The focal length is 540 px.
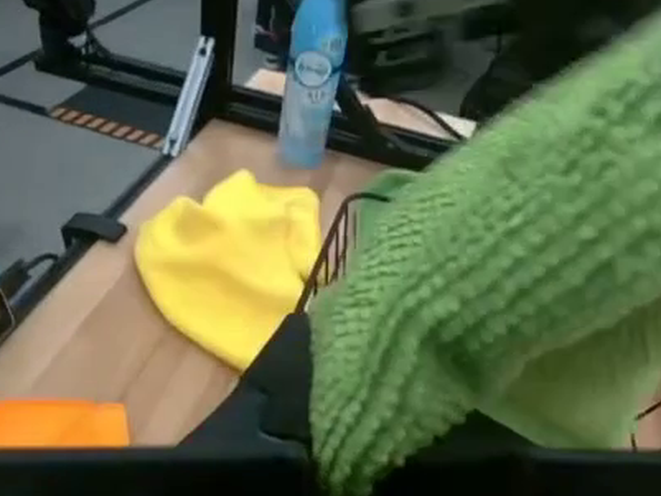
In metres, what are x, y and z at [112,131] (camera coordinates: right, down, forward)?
(-0.865, -0.465, 2.041)

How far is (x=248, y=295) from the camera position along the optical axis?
441 mm

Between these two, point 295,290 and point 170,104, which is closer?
point 295,290

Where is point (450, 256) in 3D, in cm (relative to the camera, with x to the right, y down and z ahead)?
(1.5, 0.1, 7.2)

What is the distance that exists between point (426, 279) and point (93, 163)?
2.020 meters

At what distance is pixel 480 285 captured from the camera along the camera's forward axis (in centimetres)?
7.0

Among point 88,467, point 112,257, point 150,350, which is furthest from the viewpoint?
point 112,257

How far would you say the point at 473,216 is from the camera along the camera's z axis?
0.073 meters

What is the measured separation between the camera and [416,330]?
0.070 meters

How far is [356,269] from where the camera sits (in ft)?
0.261

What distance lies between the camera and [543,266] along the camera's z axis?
2.71 inches

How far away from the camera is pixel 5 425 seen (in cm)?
32.9

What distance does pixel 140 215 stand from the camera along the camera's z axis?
532 millimetres

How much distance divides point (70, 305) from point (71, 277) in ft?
0.107

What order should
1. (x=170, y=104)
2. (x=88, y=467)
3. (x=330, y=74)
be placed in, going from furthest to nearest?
1. (x=170, y=104)
2. (x=330, y=74)
3. (x=88, y=467)

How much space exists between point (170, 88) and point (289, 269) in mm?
377

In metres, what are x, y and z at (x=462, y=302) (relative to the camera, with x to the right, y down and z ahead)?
(0.016, 0.007, 0.070)

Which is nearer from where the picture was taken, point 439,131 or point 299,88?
point 299,88

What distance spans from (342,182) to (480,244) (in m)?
0.568

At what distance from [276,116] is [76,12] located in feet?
0.964

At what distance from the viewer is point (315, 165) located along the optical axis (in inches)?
25.49

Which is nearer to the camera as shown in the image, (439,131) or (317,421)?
(317,421)

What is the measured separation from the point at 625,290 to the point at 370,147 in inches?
24.47
